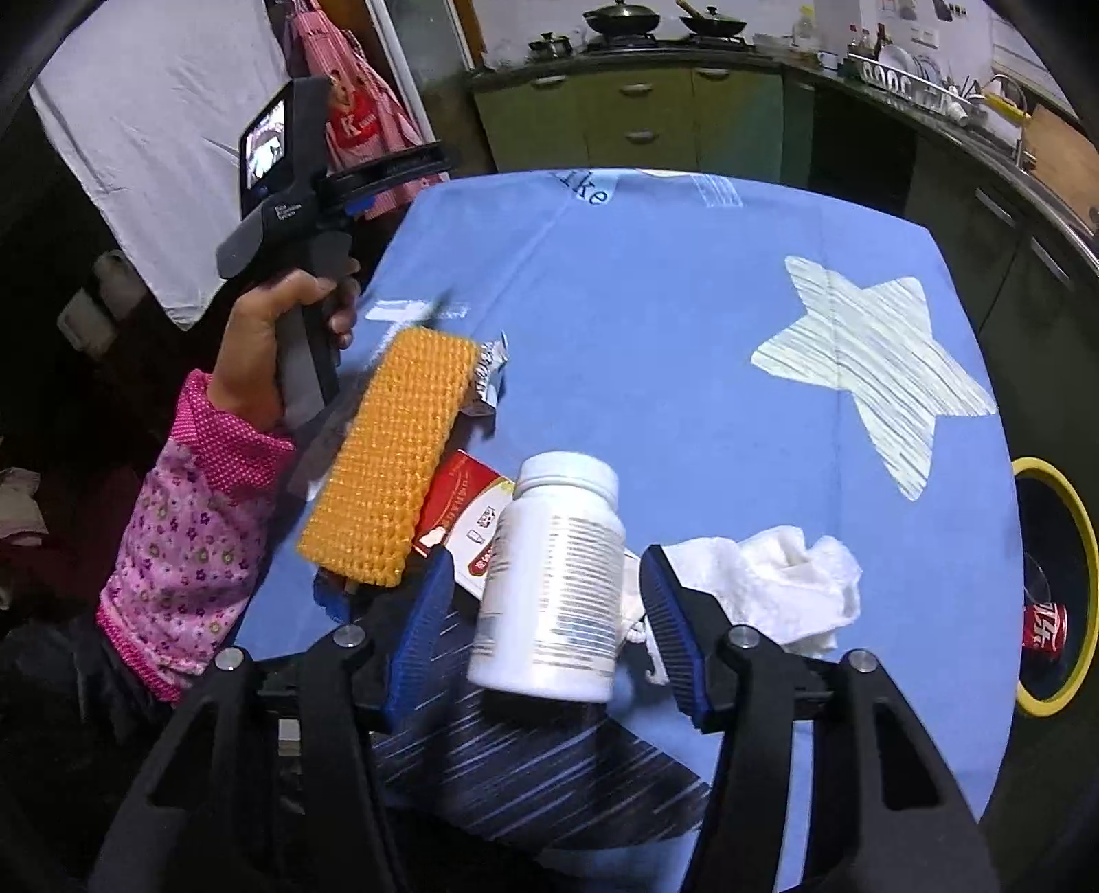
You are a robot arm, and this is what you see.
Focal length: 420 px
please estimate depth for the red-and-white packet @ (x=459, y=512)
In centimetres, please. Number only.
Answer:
19.2
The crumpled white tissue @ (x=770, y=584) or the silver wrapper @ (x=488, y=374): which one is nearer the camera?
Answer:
crumpled white tissue
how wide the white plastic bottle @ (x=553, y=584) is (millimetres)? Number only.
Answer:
45
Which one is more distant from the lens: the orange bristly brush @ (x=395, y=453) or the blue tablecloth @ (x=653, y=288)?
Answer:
blue tablecloth
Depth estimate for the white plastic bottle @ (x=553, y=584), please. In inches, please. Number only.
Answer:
5.0
